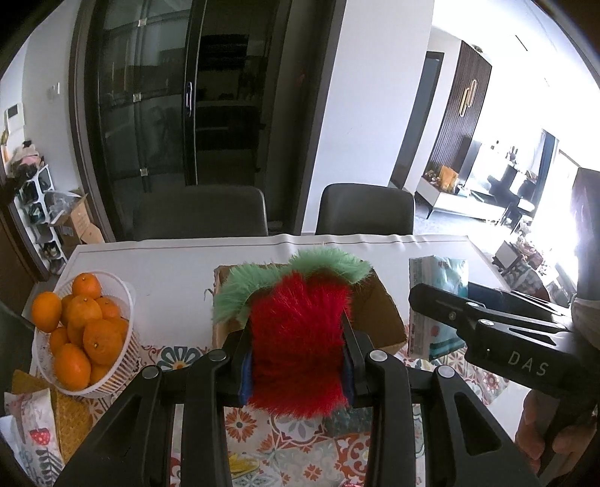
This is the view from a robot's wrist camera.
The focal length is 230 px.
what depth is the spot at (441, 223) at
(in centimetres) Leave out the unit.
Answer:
244.4
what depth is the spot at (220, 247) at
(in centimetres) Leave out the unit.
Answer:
55.0
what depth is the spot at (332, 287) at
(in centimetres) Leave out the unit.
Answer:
10.1
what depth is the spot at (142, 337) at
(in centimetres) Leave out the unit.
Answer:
34.2
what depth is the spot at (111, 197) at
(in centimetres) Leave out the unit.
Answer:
122.4
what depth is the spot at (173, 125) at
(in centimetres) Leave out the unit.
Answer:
105.3
